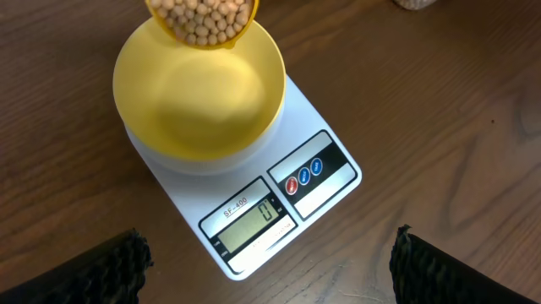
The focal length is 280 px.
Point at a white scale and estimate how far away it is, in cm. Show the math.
Pixel: (248, 207)
Endpoints: (179, 210), (315, 110)
Apparent size = √((315 − 179)² + (210 − 110)²) = 169 px
Real size ≈ 15.1 cm
Depth = focal length × real size ÷ apparent size = 280 × 15.1 ÷ 169 = 25.0 cm
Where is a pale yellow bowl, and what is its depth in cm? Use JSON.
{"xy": [199, 97], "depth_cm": 23.3}
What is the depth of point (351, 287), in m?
0.248
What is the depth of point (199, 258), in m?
0.242
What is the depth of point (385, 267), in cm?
25.4
